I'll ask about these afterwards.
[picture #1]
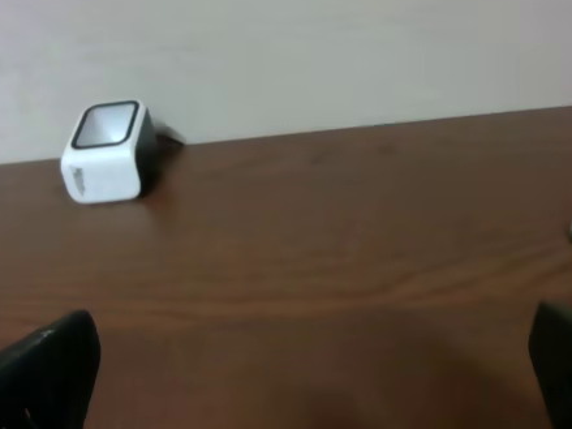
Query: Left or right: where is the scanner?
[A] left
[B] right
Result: A
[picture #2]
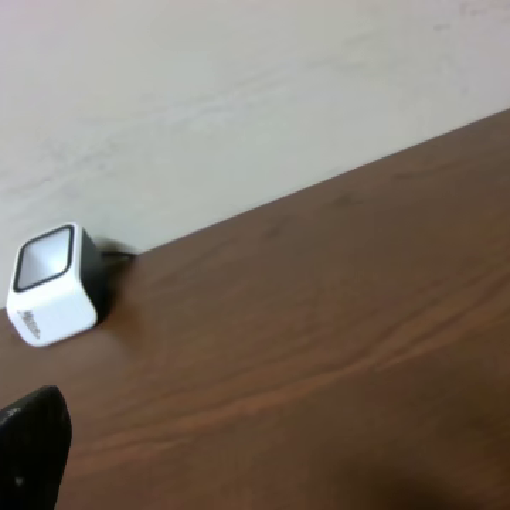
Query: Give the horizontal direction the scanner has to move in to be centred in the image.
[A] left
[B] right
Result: B
